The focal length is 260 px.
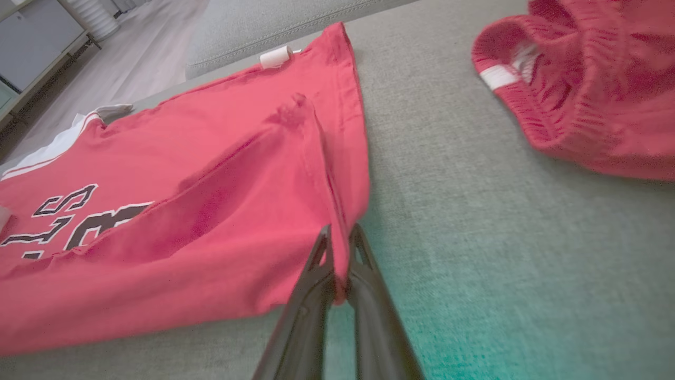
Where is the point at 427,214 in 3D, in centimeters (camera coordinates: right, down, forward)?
(4.3, 0.2, 12.3)

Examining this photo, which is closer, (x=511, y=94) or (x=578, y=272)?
(x=578, y=272)

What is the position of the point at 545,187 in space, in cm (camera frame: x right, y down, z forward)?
(9.5, -1.1, 11.7)

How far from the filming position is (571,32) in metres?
0.118

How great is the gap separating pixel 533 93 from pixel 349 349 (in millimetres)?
164

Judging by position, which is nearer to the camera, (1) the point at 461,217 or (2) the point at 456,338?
(2) the point at 456,338

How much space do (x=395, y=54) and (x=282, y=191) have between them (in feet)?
0.493

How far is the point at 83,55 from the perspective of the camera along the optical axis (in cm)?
227.5

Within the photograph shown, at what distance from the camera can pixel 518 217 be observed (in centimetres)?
11.3

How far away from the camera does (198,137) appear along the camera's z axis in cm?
19.9

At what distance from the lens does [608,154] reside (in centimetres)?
9.9

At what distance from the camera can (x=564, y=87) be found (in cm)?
13.1

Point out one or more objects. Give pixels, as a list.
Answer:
- hem [337, 210]

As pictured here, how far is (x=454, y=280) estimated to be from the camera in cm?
10.7

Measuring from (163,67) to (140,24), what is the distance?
142.5 centimetres

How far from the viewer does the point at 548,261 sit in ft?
0.336

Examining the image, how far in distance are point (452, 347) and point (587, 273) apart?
0.060m

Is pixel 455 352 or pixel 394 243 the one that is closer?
pixel 455 352
